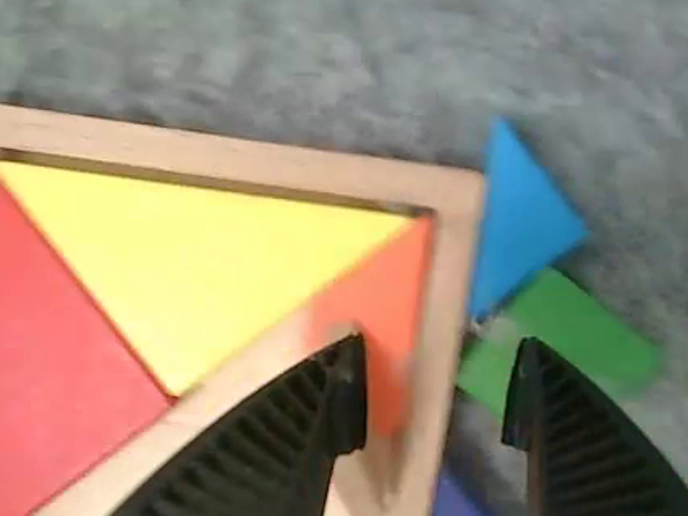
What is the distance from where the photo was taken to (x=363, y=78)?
0.578ft

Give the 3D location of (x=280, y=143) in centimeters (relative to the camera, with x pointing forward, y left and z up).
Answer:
(18.0, 1.5, 2.8)

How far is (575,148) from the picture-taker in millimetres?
173

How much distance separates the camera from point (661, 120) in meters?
0.17

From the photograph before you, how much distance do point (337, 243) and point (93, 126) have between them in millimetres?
63

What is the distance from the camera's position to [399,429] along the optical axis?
6.94 inches

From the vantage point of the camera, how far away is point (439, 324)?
0.17 m

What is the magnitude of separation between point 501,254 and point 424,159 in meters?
0.03

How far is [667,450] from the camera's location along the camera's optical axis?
0.18m

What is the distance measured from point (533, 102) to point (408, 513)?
0.10 m

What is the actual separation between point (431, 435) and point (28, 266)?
104mm

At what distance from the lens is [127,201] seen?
176 millimetres

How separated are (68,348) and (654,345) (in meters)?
0.14

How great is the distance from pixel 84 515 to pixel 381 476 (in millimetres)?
77

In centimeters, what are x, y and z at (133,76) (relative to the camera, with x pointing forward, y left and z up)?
(18.3, 5.1, 4.4)

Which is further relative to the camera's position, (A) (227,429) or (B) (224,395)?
(B) (224,395)

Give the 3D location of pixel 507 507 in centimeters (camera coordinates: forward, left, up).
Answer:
(18.7, -4.2, -6.4)

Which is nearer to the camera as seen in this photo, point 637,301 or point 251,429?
point 251,429

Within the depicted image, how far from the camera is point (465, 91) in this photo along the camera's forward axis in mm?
174

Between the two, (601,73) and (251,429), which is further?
(601,73)

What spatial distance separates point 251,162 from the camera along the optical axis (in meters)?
0.17
